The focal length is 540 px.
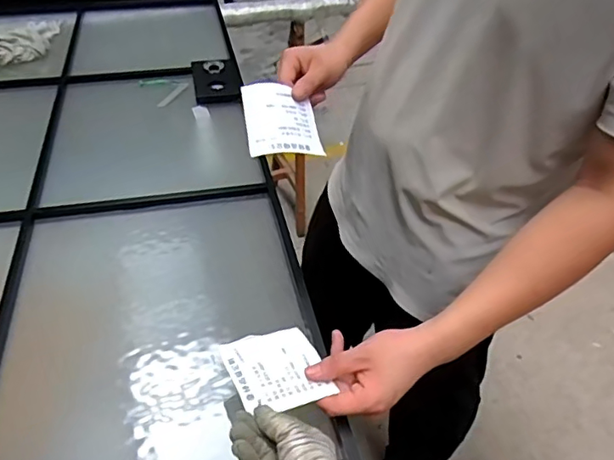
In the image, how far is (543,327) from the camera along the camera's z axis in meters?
1.918

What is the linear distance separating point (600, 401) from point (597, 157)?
4.632ft

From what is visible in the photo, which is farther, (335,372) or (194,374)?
(194,374)

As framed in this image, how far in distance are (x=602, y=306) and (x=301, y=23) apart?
4.895 feet

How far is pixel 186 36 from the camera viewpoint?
1.330 metres

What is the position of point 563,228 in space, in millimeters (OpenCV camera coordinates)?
(264, -1, 563)

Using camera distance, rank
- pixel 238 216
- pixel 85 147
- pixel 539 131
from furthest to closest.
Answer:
pixel 85 147, pixel 238 216, pixel 539 131

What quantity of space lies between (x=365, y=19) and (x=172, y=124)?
1.599 ft

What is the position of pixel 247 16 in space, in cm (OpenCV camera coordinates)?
(-18.2, -65.2, 164.0)

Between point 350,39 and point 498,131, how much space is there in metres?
0.240

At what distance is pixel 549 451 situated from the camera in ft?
5.177

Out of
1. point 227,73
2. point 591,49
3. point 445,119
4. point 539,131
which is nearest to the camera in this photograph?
point 591,49

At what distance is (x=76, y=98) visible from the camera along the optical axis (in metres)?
1.113

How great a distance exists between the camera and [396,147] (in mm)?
747

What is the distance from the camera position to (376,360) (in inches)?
22.56

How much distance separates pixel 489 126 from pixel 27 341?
621mm

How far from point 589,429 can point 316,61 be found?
1.479 meters

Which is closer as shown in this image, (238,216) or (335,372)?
(335,372)

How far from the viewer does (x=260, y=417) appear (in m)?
0.510

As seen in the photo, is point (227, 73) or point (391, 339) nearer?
point (391, 339)

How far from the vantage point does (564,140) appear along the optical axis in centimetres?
61.5

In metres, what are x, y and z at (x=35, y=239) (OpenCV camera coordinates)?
(-0.405, 0.015, 0.792)

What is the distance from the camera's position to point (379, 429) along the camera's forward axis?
1.584m
